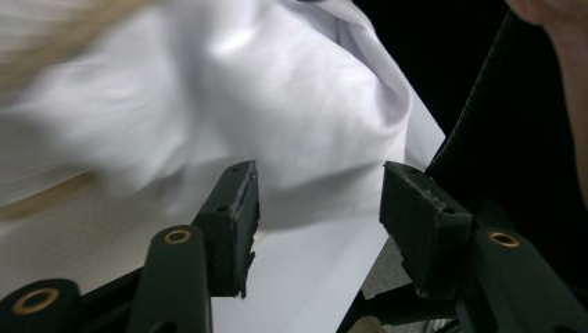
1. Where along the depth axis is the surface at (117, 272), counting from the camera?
Approximately 13.6 centimetres
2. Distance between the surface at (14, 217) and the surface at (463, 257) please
Approximately 16.1 centimetres
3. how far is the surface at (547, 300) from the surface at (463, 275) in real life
Approximately 2.1 centimetres
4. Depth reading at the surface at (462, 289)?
Approximately 7.1 centimetres
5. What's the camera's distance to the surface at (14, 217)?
Approximately 12.1 centimetres
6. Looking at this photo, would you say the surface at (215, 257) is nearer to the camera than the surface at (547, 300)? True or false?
False
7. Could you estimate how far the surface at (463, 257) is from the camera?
Approximately 7.1 centimetres
